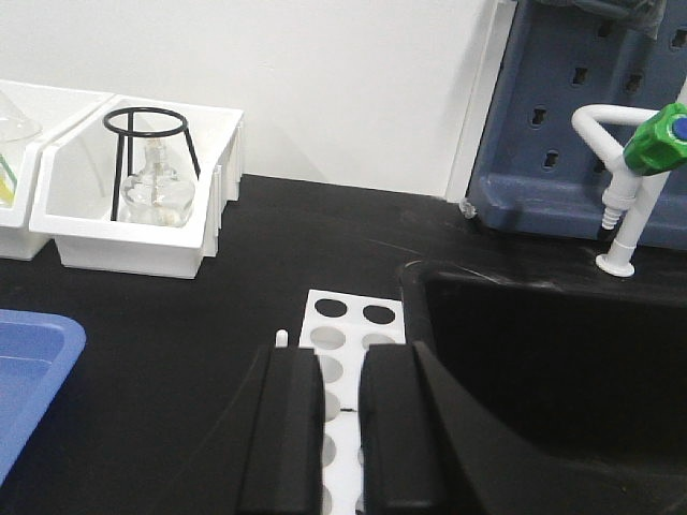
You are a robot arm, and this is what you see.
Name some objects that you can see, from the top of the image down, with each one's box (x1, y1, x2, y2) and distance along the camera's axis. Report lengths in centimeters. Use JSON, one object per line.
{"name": "blue pegboard drying rack", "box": [468, 0, 687, 249], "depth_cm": 72.2}
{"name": "white plastic bin", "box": [0, 79, 113, 260], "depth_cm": 65.6}
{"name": "white plastic bin", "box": [30, 95, 243, 278], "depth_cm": 52.9}
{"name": "white lab faucet", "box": [572, 104, 687, 277], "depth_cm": 40.6}
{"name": "glass flask", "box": [121, 138, 195, 227], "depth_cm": 57.7}
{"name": "black sink", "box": [403, 263, 687, 515], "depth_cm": 67.3}
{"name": "white tube rack", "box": [299, 290, 405, 515], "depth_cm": 35.0}
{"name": "blue tray", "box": [0, 310, 86, 484], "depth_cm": 41.4}

